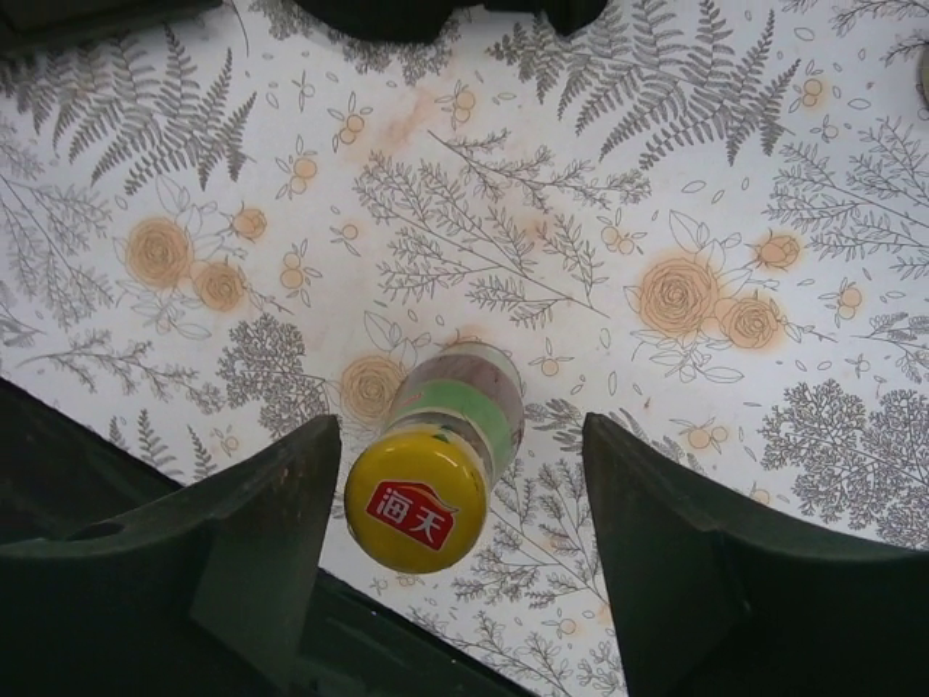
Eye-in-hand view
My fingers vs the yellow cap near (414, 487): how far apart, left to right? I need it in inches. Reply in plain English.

It's 0.4 in to the left.

